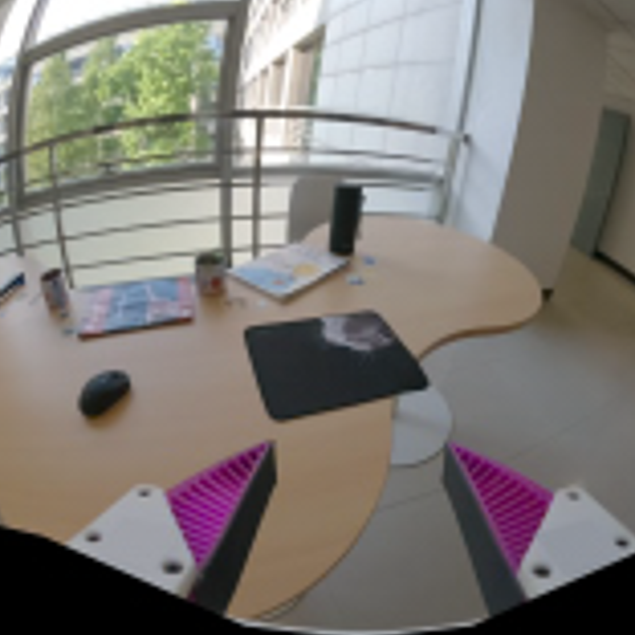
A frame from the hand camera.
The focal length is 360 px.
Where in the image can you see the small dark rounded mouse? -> (103, 392)
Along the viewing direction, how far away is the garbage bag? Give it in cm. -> not in frame
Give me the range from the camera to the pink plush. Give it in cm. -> no pink plush in view
